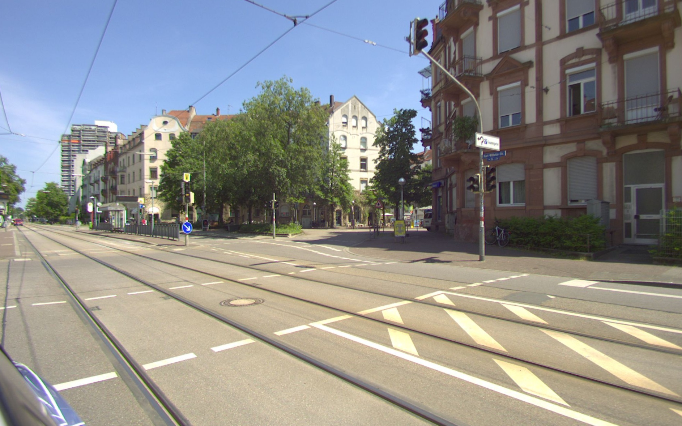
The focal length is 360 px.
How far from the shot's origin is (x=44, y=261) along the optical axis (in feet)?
44.4

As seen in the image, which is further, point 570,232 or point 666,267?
point 570,232

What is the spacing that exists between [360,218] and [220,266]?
47752 millimetres

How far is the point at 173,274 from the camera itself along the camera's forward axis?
986 cm

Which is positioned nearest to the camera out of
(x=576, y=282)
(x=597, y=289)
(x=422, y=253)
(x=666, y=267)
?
(x=597, y=289)

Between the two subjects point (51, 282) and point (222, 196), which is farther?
point (222, 196)

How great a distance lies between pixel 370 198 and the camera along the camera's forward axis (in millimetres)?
48814

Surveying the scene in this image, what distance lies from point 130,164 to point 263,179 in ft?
187

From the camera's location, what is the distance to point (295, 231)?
31.4 metres

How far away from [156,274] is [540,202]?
15.7 meters

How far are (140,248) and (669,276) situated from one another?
870 inches

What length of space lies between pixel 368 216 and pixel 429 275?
54.1 m

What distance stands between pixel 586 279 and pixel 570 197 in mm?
8110

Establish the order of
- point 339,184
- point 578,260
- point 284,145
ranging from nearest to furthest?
1. point 578,260
2. point 284,145
3. point 339,184

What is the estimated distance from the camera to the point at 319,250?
18.5 meters

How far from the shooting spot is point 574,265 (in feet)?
34.8

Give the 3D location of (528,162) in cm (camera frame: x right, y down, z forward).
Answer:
(867, -225, 1688)

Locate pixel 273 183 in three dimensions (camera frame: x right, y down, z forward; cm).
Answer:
(-584, -248, 3097)

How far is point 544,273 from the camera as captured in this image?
397 inches

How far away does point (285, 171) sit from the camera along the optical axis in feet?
97.3

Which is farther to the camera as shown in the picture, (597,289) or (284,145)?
(284,145)

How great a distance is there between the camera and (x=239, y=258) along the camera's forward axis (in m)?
13.8

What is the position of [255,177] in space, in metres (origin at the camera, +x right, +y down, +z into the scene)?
(-7.19, -2.87, 29.95)
